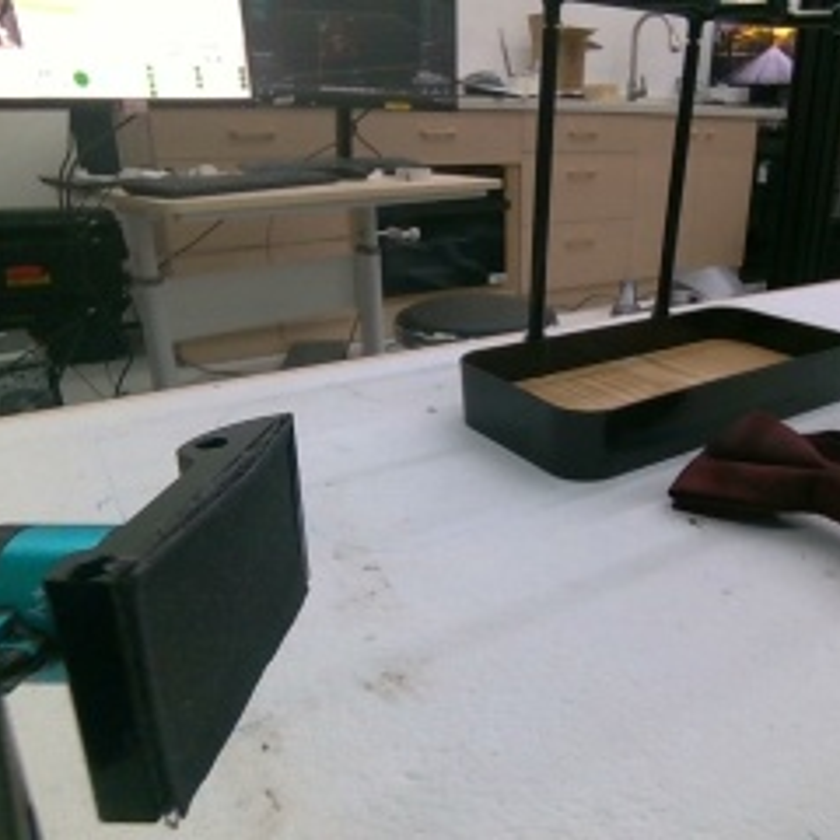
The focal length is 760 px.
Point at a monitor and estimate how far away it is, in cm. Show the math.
Pixel: (341, 54)
Opposite edges: (250, 54), (456, 54)
Size in pixels = 456 − 250 = 206 px
True size ≈ 51.5 cm
Depth = focal length × true size / size in pixels = 760 × 51.5 / 206 = 190.0 cm
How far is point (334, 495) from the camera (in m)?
0.29
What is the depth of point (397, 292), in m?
2.89
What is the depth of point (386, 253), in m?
2.81
